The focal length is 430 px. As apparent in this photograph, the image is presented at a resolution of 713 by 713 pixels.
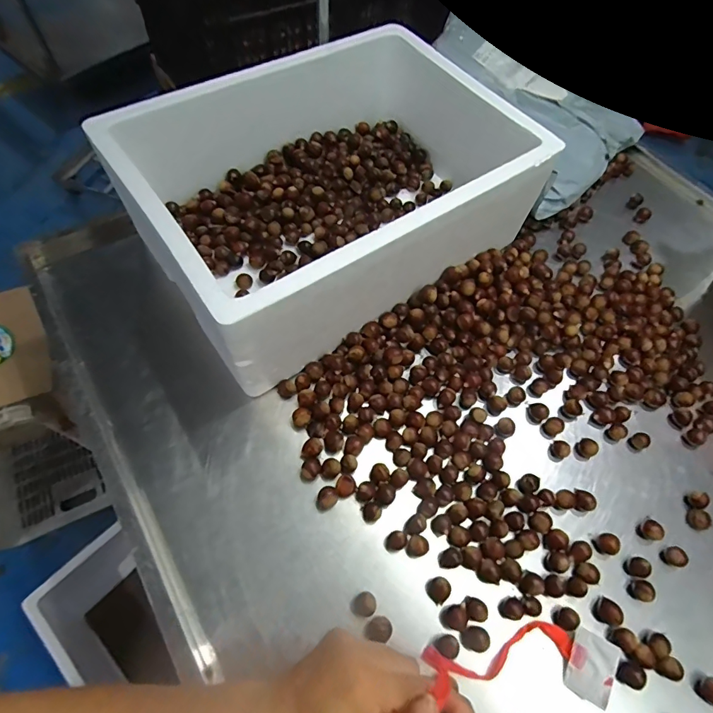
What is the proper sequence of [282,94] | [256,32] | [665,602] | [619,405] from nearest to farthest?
[665,602], [619,405], [282,94], [256,32]

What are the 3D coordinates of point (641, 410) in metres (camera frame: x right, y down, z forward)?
(0.394, 0.075, 0.588)

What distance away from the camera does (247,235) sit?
64.6 cm

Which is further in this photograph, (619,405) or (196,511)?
(619,405)

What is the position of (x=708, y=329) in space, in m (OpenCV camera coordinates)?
(0.550, -0.043, 0.665)

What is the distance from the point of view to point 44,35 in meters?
1.672

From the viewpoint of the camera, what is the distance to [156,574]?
0.441 metres

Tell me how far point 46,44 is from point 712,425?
2.445 m

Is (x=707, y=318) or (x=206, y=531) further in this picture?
(x=707, y=318)

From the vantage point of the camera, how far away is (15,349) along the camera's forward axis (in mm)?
812

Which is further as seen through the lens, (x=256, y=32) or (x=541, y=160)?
(x=256, y=32)

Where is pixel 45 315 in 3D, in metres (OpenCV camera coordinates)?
(-0.434, -0.057, 0.593)

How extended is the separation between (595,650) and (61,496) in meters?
1.338

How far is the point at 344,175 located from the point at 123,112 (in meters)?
0.320

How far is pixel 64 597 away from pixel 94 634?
145mm

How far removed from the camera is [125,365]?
58.1cm

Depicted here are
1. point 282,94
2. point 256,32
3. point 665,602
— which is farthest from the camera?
point 256,32

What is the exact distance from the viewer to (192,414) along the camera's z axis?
0.545 m

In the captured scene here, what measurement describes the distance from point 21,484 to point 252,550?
3.699ft

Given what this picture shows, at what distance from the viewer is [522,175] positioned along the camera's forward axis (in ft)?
1.780

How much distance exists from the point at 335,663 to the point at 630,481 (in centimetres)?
44.2

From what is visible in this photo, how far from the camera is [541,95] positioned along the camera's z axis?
754mm

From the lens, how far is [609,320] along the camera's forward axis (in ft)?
2.087
